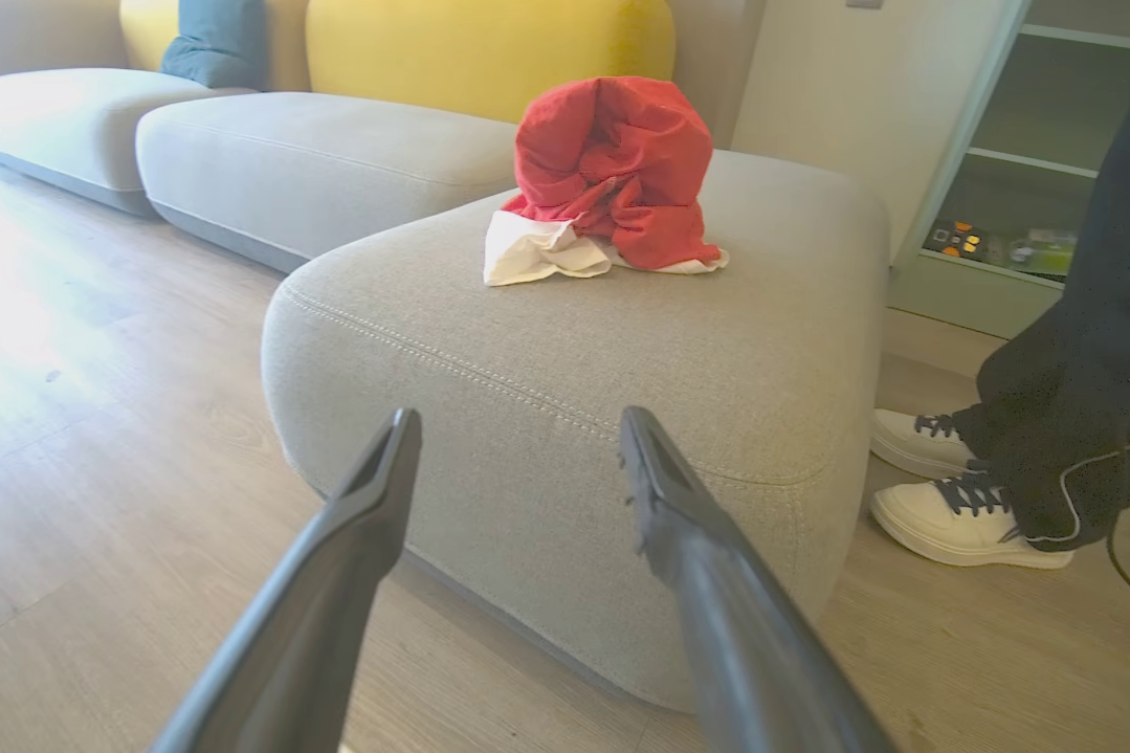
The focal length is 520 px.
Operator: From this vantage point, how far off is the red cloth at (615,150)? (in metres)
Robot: 0.454
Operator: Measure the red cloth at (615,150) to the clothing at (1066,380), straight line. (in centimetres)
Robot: 60.7
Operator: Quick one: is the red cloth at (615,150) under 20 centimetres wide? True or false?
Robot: true
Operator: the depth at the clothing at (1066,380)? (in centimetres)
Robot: 57.8
